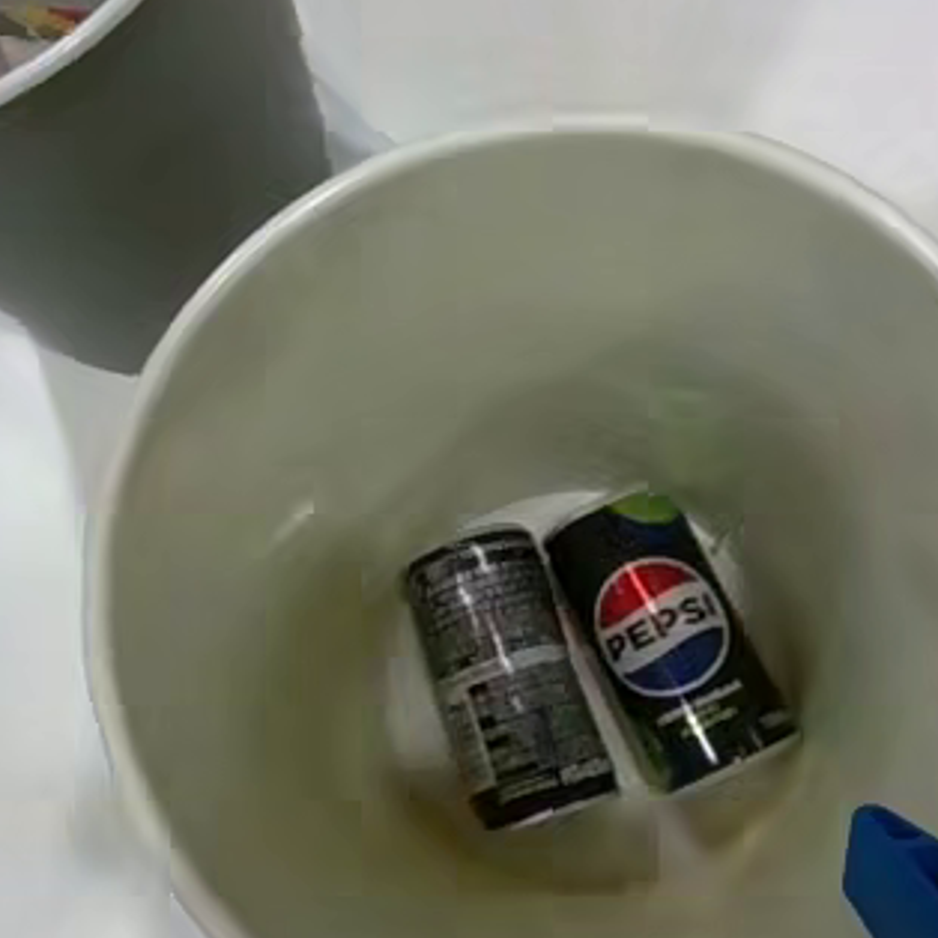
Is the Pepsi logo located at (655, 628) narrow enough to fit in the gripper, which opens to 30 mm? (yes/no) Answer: no
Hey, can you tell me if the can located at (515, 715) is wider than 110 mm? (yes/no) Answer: no
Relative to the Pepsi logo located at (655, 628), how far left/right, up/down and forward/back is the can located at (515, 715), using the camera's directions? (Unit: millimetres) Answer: 49 mm to the left, 28 mm down and 11 mm back
